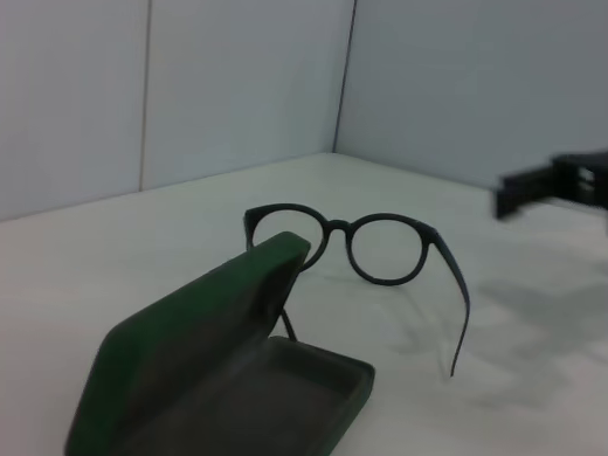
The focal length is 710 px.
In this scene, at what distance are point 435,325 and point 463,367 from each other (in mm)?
57

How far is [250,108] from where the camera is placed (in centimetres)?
79.4

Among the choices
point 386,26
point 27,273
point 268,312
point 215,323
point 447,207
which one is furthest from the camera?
point 386,26

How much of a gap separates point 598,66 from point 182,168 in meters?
0.48

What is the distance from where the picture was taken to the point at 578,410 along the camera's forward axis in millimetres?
401

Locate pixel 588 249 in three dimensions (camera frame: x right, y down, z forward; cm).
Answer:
(28.2, 2.2, 71.4)

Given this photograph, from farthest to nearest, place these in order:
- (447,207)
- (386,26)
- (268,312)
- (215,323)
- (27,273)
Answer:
(386,26) > (447,207) > (27,273) > (268,312) > (215,323)

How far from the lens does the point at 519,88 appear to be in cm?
86.1

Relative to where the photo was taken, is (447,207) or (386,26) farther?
(386,26)

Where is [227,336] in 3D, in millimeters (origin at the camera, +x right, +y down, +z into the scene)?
(-36, 51, 330)

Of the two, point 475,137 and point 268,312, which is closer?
point 268,312

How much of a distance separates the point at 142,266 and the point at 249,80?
327mm

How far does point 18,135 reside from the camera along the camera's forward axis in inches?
21.16

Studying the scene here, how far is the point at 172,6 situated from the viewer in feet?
2.09

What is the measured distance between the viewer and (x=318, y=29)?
0.87m

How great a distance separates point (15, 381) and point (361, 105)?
69.8 centimetres

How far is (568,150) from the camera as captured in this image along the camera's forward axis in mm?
853

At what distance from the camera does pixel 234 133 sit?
782mm

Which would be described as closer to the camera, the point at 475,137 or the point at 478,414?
the point at 478,414

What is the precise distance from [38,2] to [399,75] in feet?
1.70

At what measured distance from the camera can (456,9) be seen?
87.4 centimetres

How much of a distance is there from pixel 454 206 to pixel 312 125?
229mm

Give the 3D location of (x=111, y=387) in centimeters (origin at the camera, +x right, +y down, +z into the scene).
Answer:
(-6.9, 5.7, 25.4)
